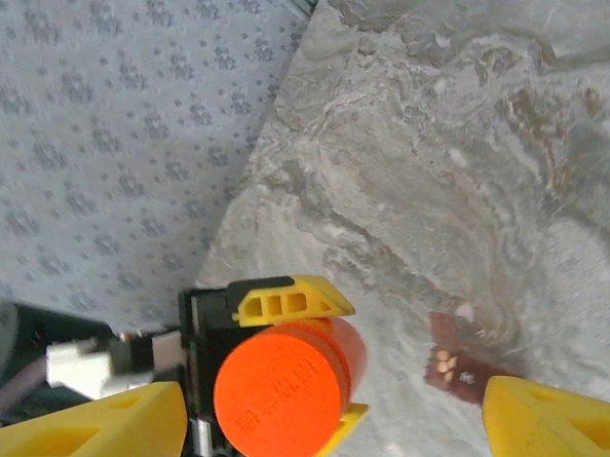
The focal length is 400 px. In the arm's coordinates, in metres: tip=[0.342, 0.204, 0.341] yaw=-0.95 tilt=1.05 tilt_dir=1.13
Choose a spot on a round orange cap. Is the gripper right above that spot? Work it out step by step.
Round orange cap: at (281, 389)
Spot straight below the gripper: (600, 410)
Offset right in the picture ≈ -0.055 m
Offset up in the picture ≈ 0.007 m
Picture right, in the arm's axes = (cos(yaw), sin(yaw)) = (cos(-0.95), sin(-0.95)) = (0.582, -0.813)
Picture up, in the arm's axes = (-sin(yaw), cos(yaw)) = (0.813, 0.582)
Move = offset right × picture right + offset up × picture up = -0.055 × (0.582, -0.813) + 0.007 × (0.813, 0.582) = (-0.026, 0.049) m
New position = tip + move = (0.342, 0.204) + (-0.026, 0.049) = (0.316, 0.253) m
Distance to move = √((-0.026)² + 0.049²) = 0.055 m
Lined up (within 0.02 m)? 0.055 ≥ 0.02, so no
